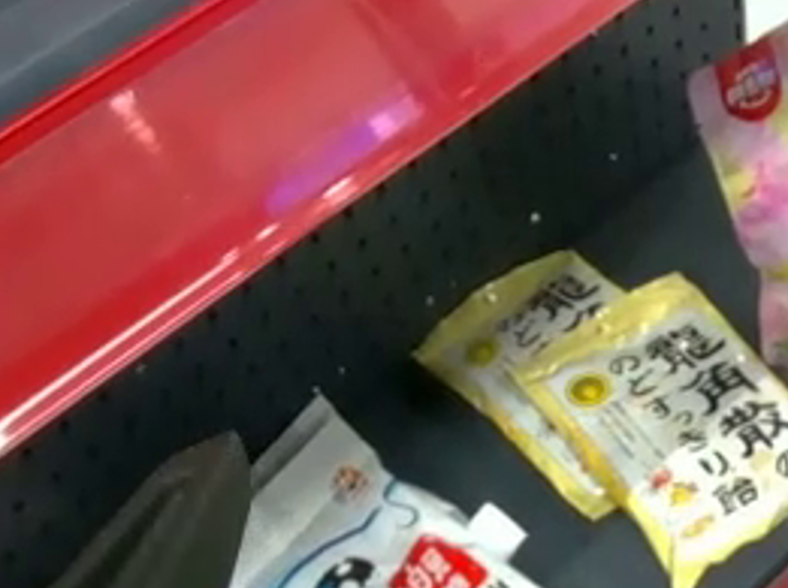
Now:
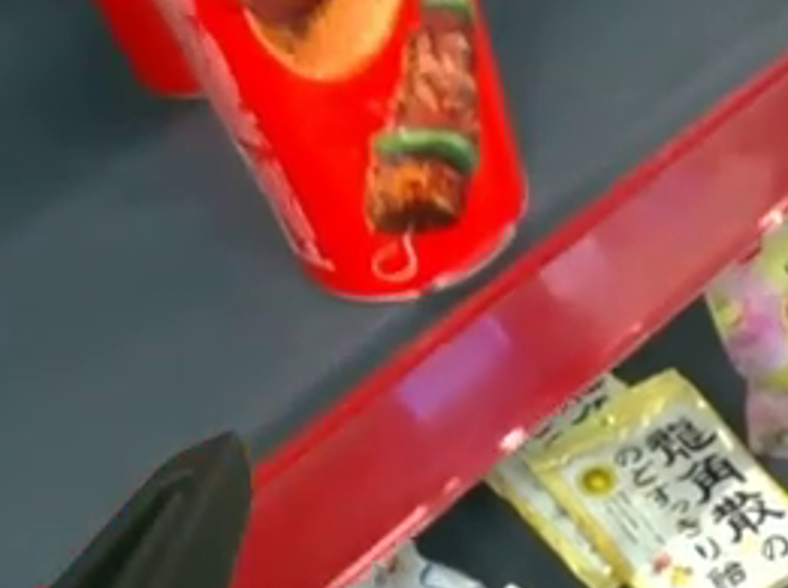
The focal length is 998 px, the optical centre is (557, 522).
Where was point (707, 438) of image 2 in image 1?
[715, 346]
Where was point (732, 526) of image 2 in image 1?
[742, 439]
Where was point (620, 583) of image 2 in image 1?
[614, 505]
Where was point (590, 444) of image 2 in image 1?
[582, 353]
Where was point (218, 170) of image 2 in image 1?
out of view
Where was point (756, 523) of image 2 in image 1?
[770, 436]
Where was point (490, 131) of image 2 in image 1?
out of view
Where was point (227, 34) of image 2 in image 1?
out of view
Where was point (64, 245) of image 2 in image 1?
out of view
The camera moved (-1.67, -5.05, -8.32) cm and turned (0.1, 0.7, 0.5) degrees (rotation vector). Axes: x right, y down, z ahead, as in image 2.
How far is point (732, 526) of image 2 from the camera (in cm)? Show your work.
Match in image 1: (742, 439)
Lens distortion: small
Corrected for the turn = (742, 439) rotated by (-0.1, -0.7, -0.5) degrees = (729, 439)
Parallax in y = 439 - 526 = -87 px
Pixels from centre = 439 - 522 = -83 px
Depth = (focal length * move down - pixels from centre * move ahead) / parallax = (998 * (-5.05) - (-83) * (-8.32)) / (-87) = (-5039.9 - 690.56) / (-87) = -5730.46 / (-87) = 65.9 cm
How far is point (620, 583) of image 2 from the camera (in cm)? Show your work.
Match in image 1: (614, 505)
Lens distortion: small
Corrected for the turn = (614, 505) rotated by (-0.1, -0.7, -0.5) degrees = (602, 506)
Parallax in y = 506 - 583 = -77 px
Pixels from centre = 506 - 522 = -16 px
Depth = (focal length * move down - pixels from centre * move ahead) / parallax = (998 * (-5.05) - (-16) * (-8.32)) / (-77) = (-5039.9 - 133.12) / (-77) = -5173.02 / (-77) = 67.2 cm
